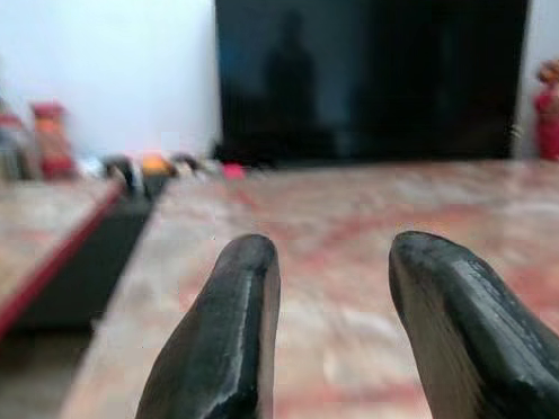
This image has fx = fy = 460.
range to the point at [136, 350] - 32 cm
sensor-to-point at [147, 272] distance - 45 cm
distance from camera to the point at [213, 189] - 82 cm
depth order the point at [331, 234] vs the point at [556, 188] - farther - The point at [556, 188]
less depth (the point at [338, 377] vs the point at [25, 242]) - The point at [338, 377]
